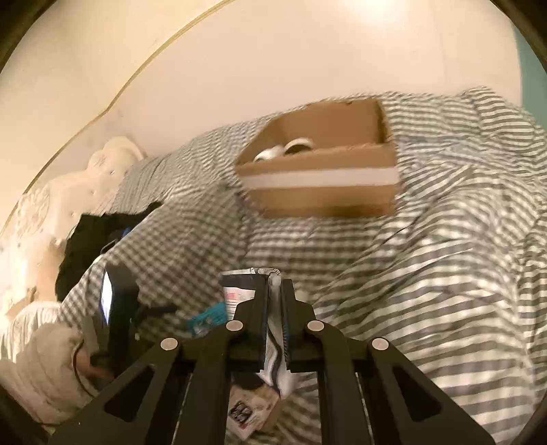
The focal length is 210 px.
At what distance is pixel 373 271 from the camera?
248 mm

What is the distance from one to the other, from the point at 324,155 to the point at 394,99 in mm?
359

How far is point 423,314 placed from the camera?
14.6 centimetres

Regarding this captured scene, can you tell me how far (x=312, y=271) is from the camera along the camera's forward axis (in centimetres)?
30.6

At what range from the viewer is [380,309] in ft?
0.618

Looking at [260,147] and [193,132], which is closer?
[260,147]

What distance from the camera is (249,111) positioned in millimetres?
576

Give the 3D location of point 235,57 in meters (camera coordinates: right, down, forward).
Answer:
(-0.110, -0.492, 0.430)

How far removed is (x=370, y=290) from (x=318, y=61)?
565 millimetres

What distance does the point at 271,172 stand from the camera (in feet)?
0.996

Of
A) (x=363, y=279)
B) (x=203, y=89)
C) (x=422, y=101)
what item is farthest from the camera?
(x=203, y=89)

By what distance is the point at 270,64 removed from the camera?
44.5 centimetres

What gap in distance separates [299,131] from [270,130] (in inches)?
2.72

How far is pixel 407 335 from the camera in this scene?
0.142 m

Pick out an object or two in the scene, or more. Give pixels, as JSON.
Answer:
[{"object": "puffy white sleeve", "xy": [41, 369]}, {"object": "padded headboard", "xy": [68, 191]}, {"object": "crumpled white-and-dark packet", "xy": [246, 284]}, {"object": "open cardboard box", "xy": [318, 191]}]

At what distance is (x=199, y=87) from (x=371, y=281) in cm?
67.6

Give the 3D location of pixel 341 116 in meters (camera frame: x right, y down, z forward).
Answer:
(0.145, -0.246, 0.381)
